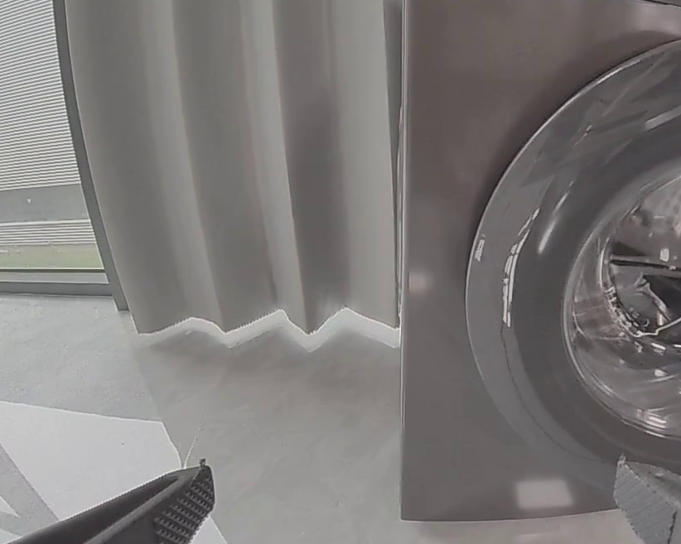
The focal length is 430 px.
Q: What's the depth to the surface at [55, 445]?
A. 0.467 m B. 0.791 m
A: B. 0.791 m
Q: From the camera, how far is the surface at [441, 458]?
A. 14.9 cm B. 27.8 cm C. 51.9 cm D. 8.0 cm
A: C. 51.9 cm
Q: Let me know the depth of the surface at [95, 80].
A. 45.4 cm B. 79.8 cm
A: B. 79.8 cm
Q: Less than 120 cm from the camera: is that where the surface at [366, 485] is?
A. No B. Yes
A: B. Yes
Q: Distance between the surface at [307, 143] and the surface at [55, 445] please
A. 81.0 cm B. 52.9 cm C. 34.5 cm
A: A. 81.0 cm
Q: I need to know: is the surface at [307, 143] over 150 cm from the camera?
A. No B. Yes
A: A. No
